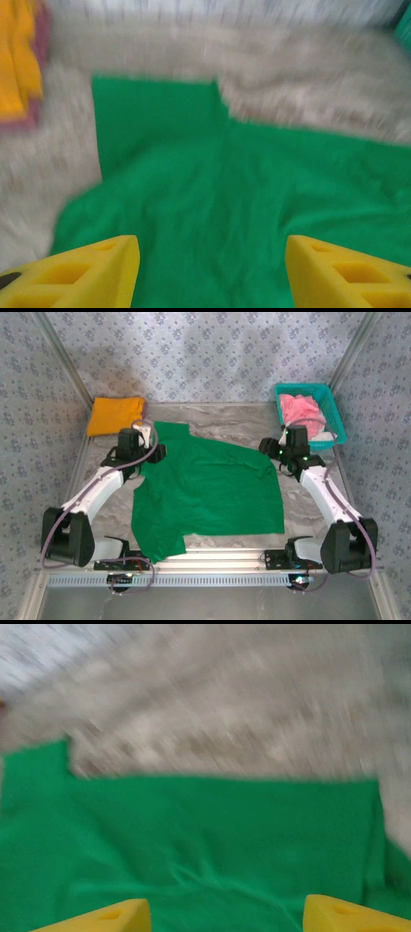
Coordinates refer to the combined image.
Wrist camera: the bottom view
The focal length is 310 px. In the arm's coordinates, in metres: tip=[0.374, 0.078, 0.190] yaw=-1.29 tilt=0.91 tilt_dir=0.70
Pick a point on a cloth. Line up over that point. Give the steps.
Cloth: at (207, 843)
Going straight down, the gripper lands at: (329, 910)
Offset right in the image ≈ -0.104 m
Offset up in the image ≈ 0.062 m
Image right, in the arm's axes = (cos(yaw), sin(yaw)) = (cos(-1.29), sin(-1.29)) = (0.277, -0.961)
Image up, in the arm's axes = (-sin(yaw), cos(yaw)) = (0.961, 0.277)
Move = offset right × image right + offset up × image up = -0.104 × (0.277, -0.961) + 0.062 × (0.961, 0.277) = (0.031, 0.117) m
Target = tip + move = (0.374, 0.078) + (0.031, 0.117) = (0.405, 0.195) m
Distance to move = √(0.031² + 0.117²) = 0.121 m
Lined up before moving (within 0.02 m)? 0.121 ≥ 0.02, so no
